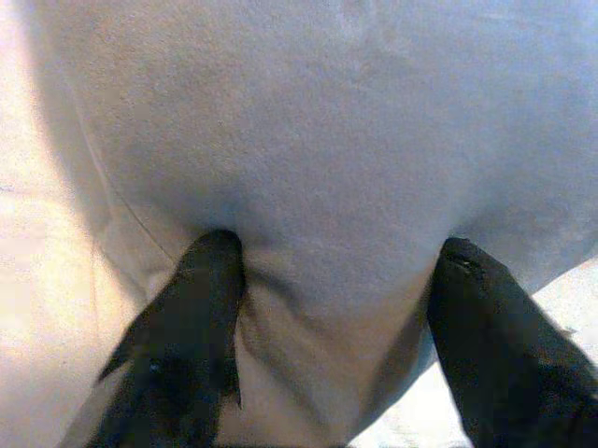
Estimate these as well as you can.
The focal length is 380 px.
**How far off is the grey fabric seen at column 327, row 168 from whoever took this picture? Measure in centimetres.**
7.5cm

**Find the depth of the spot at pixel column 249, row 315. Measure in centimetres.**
9.1cm

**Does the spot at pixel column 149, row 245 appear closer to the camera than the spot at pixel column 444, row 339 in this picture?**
no

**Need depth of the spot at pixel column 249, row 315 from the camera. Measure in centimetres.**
9.1cm

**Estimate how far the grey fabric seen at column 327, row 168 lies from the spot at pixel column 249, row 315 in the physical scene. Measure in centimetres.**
4.0cm

